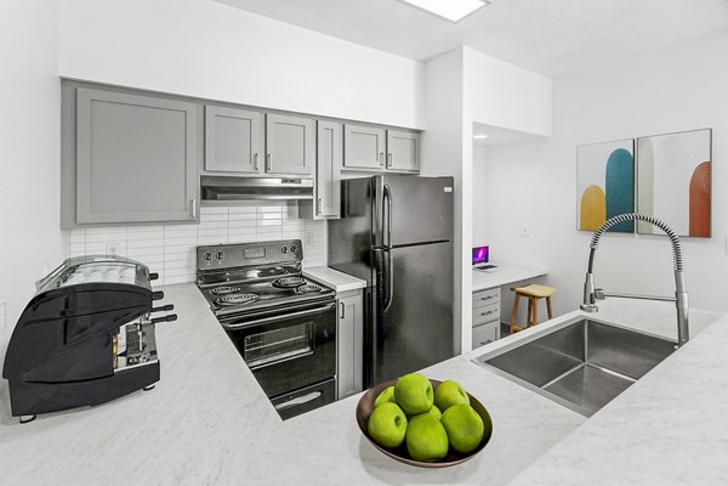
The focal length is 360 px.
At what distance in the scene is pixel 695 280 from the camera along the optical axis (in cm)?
280

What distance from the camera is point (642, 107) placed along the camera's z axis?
3021 millimetres

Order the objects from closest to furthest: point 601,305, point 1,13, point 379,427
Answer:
1. point 379,427
2. point 1,13
3. point 601,305

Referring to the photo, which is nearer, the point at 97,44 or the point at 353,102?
the point at 97,44

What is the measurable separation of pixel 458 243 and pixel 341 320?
44.3 inches

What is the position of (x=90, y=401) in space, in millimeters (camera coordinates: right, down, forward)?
(-721, 417, 961)

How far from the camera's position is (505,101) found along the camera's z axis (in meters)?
3.19

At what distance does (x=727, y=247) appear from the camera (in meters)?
2.65

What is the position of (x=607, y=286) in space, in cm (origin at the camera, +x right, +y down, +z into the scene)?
(222, 39, 333)

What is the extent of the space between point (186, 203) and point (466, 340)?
231 cm

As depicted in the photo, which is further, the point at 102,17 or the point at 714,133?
the point at 714,133

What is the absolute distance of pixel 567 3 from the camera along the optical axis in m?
2.29

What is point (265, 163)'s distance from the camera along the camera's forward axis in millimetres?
2473

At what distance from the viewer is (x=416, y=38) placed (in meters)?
2.73

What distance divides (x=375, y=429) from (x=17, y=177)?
4.76 feet

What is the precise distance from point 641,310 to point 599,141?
2.09 m

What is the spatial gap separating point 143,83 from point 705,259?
13.2 feet

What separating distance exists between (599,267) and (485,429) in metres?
3.28

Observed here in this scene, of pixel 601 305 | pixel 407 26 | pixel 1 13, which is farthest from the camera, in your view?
pixel 407 26

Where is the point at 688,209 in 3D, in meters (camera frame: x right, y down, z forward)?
(2.48, -0.25, 2.78)

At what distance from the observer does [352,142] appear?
287cm

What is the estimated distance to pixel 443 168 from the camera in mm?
3014
